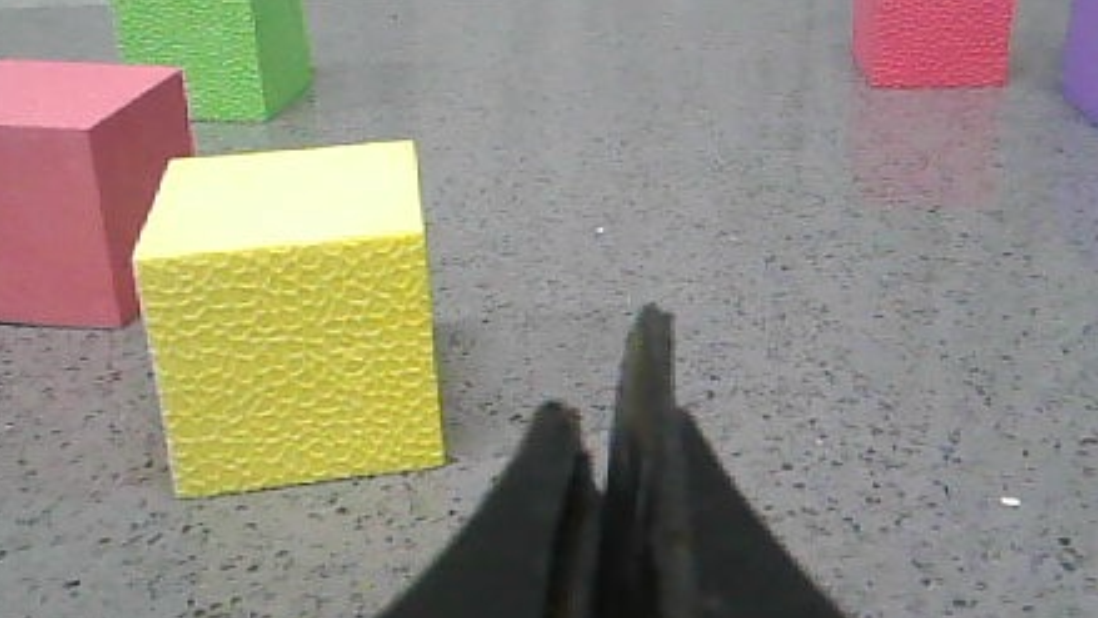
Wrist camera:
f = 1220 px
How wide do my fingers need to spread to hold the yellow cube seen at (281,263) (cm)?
5.8cm

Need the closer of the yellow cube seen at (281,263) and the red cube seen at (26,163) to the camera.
the yellow cube

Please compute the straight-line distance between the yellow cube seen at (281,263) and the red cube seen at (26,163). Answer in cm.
12.0cm

